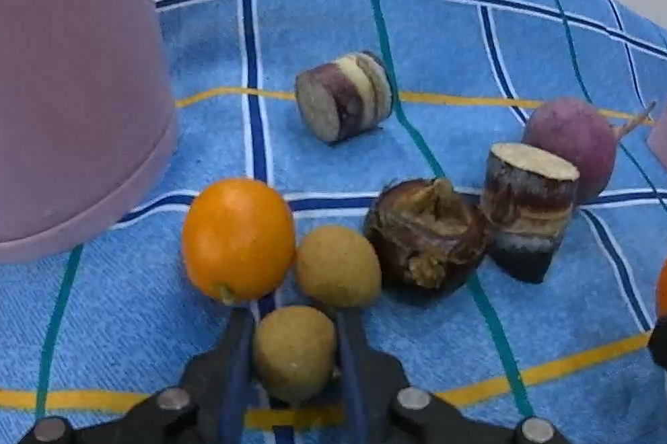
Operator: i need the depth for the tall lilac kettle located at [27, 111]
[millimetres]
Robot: Looks like 108 mm.
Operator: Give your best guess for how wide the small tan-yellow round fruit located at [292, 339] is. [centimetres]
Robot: Around 2.1 cm, I'd say.
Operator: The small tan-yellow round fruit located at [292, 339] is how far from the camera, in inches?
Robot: Around 4.1 in.
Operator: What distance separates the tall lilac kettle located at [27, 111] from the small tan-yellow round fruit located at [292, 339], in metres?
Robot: I'd say 0.107 m.
